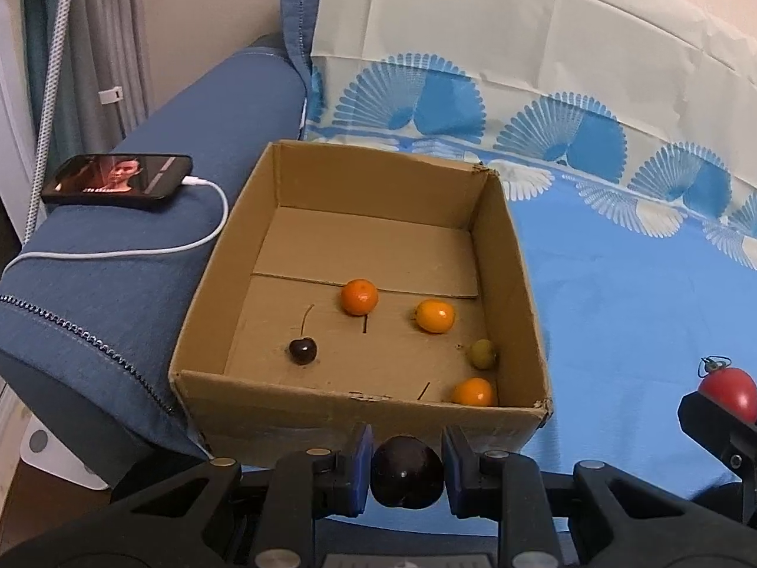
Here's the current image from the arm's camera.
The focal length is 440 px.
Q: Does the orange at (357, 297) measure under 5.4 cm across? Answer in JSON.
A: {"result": true}
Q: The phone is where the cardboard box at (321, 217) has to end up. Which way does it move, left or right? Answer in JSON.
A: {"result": "left"}
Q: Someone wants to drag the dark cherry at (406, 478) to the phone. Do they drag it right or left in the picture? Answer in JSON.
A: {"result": "left"}
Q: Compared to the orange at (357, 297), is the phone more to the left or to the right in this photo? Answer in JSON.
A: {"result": "left"}
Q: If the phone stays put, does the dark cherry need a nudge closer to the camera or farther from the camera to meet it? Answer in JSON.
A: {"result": "farther"}
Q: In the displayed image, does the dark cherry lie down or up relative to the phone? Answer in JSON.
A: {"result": "down"}
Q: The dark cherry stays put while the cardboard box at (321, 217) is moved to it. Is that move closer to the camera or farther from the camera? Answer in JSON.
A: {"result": "closer"}
